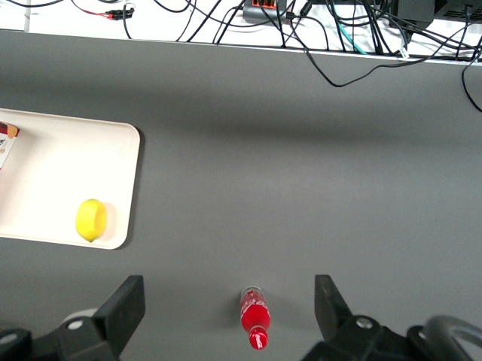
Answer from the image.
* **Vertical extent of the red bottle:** 18.2 cm.
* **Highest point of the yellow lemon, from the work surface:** 5.1 cm.
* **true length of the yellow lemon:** 8.3 cm.
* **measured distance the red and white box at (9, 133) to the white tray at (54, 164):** 10.1 cm.
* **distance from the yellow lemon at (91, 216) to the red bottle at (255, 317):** 36.1 cm.
